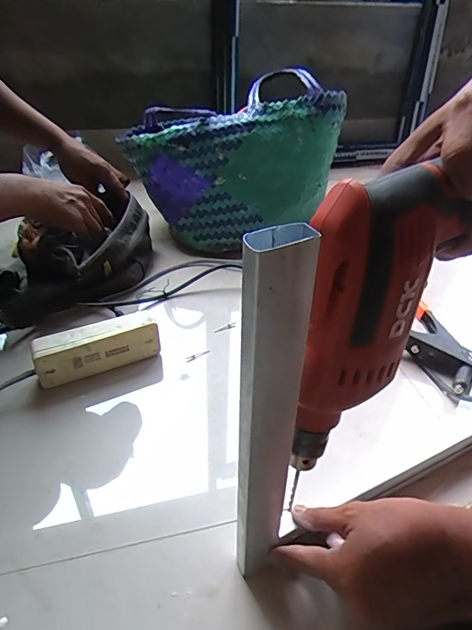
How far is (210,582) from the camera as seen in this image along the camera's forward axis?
1.216ft

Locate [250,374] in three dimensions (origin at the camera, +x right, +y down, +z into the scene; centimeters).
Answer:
(0.8, 3.2, 23.2)

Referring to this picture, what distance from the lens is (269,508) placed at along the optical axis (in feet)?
1.071

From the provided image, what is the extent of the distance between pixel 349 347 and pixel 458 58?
1499 millimetres

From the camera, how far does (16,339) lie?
2.031 feet

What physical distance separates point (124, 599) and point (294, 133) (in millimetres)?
759

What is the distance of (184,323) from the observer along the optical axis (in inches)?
41.07

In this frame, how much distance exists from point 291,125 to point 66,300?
20.21 inches

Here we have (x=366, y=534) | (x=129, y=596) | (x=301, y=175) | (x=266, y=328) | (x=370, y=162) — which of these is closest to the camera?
(x=266, y=328)

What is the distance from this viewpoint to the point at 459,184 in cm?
24.3

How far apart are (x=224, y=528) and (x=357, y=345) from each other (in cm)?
25.5

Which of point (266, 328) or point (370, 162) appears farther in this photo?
point (370, 162)

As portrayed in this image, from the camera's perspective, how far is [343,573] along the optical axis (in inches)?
11.86

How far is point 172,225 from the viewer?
2.709ft

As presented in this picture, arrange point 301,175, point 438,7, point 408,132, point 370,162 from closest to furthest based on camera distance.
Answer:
point 301,175 → point 438,7 → point 408,132 → point 370,162

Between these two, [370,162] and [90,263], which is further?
[370,162]

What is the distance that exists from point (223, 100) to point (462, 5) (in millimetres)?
768

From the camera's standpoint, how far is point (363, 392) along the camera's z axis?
0.920 ft

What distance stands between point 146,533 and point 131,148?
2.269ft

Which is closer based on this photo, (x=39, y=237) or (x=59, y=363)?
(x=59, y=363)

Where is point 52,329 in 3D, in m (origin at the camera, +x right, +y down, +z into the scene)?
(-0.281, 0.023, 0.652)

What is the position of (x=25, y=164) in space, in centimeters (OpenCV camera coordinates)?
(-52.3, -37.3, 105.4)

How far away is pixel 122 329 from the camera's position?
0.564 m
